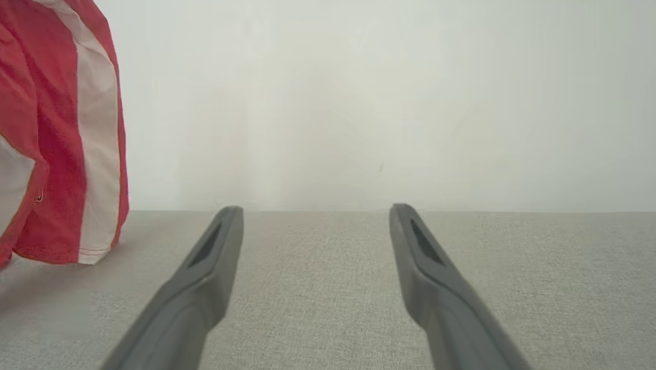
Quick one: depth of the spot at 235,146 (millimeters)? 665 mm
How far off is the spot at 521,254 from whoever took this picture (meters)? 0.338 m
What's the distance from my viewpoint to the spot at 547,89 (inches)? 20.0 in
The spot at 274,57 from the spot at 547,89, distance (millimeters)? 403 mm
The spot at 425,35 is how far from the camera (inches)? 20.7 in
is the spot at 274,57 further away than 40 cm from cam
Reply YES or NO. YES
